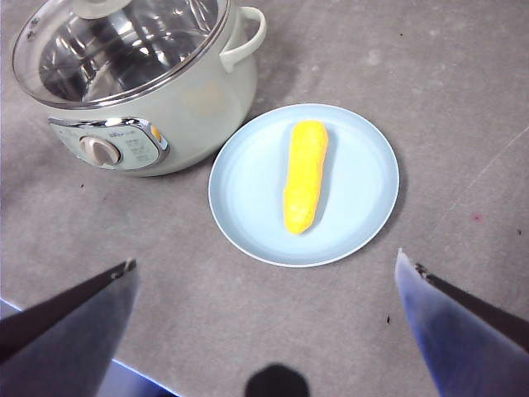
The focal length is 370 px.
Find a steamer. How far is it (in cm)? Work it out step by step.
Position in the image: (165, 99)
Edges: (21, 88), (255, 88)
Apparent span = 255 − 21 = 234 px
True span ≈ 24.0 cm
Depth = focal length × true span / apparent span = 370 × 24.0 / 234 = 37.9 cm
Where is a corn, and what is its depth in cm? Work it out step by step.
Position in the image: (304, 175)
Edges: (296, 234), (312, 119)
Apparent span = √((312 − 296)² + (234 − 119)²) = 116 px
True span ≈ 12.7 cm
Depth = focal length × true span / apparent span = 370 × 12.7 / 116 = 40.5 cm
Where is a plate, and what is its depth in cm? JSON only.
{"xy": [364, 179], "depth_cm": 39.7}
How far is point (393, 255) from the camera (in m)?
0.36
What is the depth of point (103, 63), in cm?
46.4
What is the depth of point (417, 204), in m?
0.38
